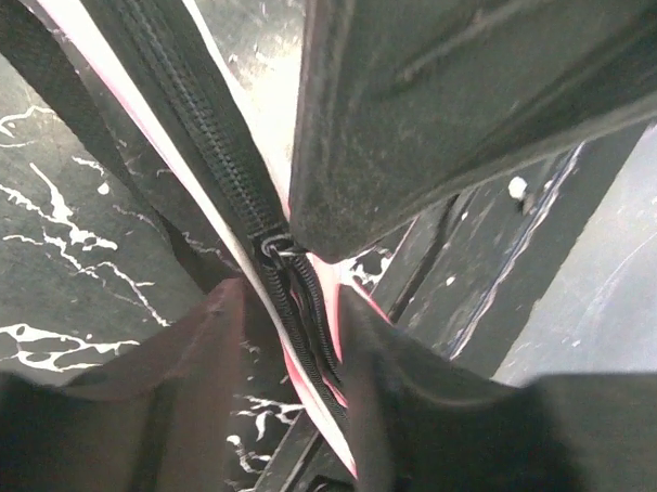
If the gripper always grabs whichever remaining object is closest to the camera, would it grab the black zipper at 253,196 earlier than the black strap at 10,26?
Answer:
yes
After img = np.flipud(img), which side of the black strap at 10,26 is the black zipper at 253,196 on, right or left?
Answer:
right
Looking at a see-through print of this image from behind, is the black strap at 10,26 to the left or right of the black zipper at 253,196?
Answer:
right
A shout from the camera bounces off each object. Which of the black strap at 10,26 or the black zipper at 253,196 sends its echo back slower?
Answer:
the black strap
